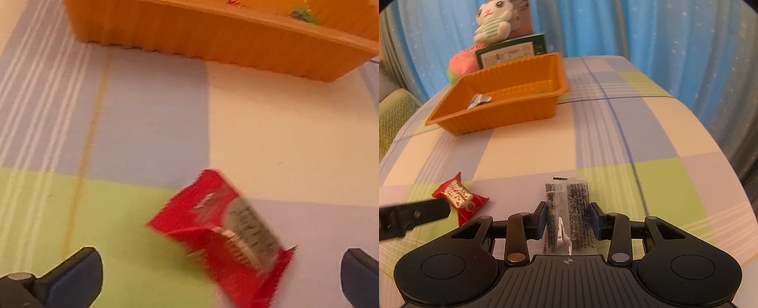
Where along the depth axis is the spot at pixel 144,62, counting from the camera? 0.298m
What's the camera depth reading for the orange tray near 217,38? 0.289m
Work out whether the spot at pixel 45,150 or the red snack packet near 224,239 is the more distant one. The spot at pixel 45,150
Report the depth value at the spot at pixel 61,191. 0.215m
